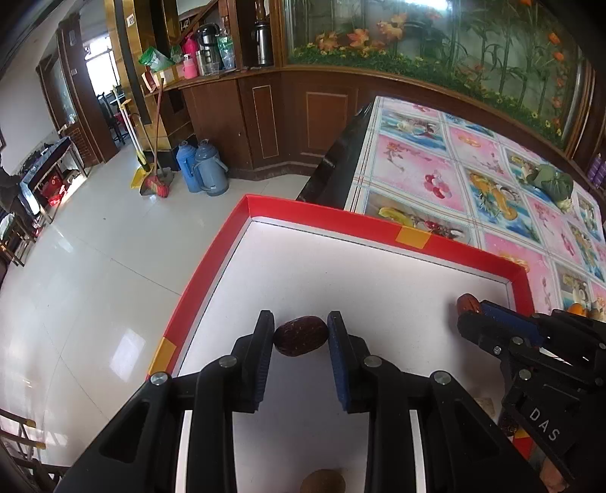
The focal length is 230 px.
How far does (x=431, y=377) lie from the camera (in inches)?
2.58

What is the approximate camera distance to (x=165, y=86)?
41.67 inches

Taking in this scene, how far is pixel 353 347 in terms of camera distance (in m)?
0.09

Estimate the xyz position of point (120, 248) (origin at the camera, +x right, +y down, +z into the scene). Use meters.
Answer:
(-1.226, -0.056, 1.248)

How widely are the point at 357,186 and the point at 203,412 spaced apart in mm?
232

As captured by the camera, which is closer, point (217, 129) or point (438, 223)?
point (438, 223)

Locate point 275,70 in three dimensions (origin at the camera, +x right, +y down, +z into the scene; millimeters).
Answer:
(-134, -992, 953)

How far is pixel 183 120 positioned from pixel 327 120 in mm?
1224

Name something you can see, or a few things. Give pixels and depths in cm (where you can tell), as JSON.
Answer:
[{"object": "dark red date", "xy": [301, 336], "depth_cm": 11.7}, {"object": "red-rimmed tray", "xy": [322, 216], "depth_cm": 17.7}, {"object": "brown round fruit", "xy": [323, 482]}]

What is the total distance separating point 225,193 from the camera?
4.782ft

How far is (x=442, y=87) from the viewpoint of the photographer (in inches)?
30.81

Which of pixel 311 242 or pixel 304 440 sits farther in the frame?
pixel 311 242

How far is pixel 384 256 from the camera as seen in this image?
0.18 meters

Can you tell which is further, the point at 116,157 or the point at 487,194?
the point at 116,157

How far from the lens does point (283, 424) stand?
10.9 cm

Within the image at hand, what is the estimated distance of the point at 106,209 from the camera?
1.53 metres

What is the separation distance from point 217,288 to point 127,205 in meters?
1.99

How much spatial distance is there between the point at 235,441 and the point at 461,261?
0.694 feet
